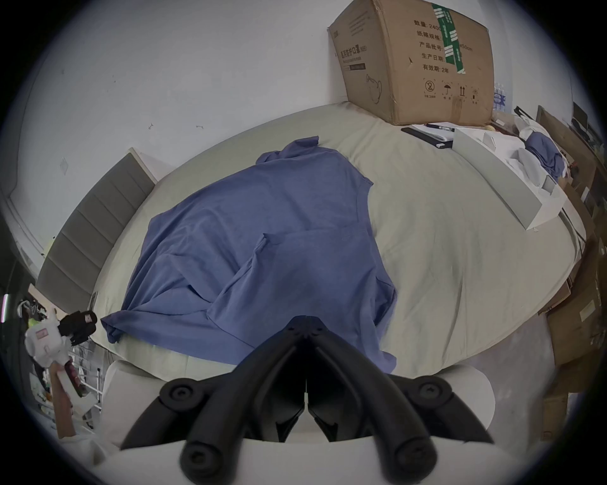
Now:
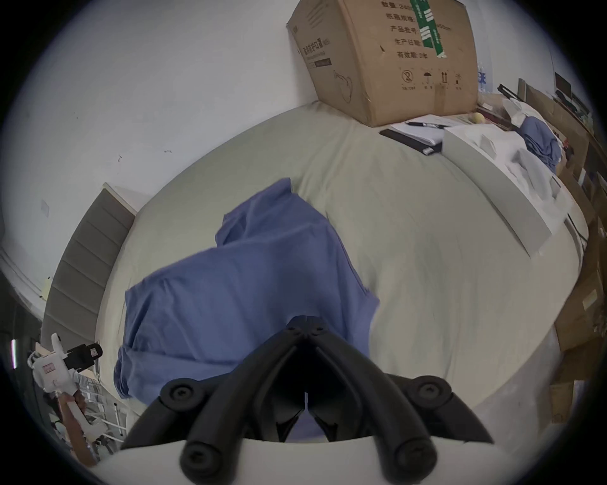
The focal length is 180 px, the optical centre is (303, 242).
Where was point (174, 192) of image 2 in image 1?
[202, 163]
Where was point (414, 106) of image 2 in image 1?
[433, 112]
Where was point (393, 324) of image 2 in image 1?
[411, 254]
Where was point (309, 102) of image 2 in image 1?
[339, 102]
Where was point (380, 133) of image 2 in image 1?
[402, 129]
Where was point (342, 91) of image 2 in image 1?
[372, 93]
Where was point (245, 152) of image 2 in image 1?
[278, 133]
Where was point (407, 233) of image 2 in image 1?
[420, 194]
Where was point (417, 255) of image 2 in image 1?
[429, 209]
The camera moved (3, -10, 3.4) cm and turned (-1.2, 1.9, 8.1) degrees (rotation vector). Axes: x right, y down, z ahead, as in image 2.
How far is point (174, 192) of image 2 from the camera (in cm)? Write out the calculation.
Match in image 1: (202, 163)
Lens distortion: too large to triangulate
Estimated depth ~ 69.6 cm
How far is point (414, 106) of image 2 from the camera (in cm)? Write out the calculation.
Match in image 1: (433, 112)
Lens distortion: too large to triangulate
Estimated depth ~ 36.8 cm
